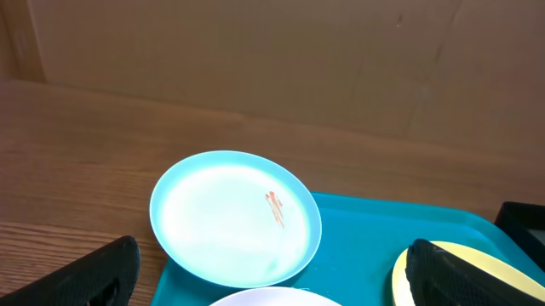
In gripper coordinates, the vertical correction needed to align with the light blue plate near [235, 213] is 13 centimeters down.
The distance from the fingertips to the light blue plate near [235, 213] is 23 centimeters.
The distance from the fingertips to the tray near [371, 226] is 30 centimeters.
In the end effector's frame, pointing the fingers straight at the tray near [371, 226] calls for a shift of 13 centimeters right and 17 centimeters down.
